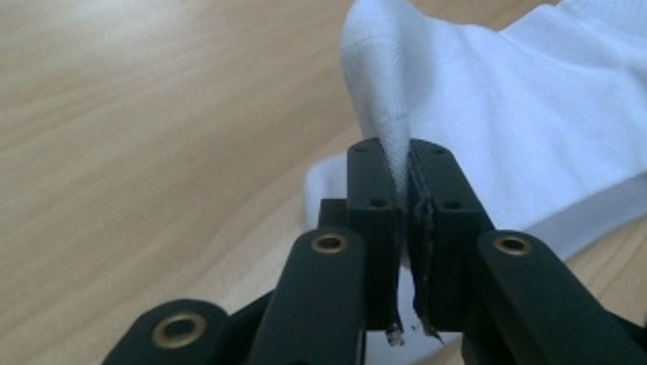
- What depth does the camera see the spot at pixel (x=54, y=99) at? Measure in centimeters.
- About 21.3 cm
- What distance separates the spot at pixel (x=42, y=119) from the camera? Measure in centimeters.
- About 20.7 cm
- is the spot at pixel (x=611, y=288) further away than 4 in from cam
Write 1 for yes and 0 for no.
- 1
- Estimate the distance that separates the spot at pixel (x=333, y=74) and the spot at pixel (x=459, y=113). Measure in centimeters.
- About 8.0 cm
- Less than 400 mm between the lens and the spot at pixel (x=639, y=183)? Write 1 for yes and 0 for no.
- 1
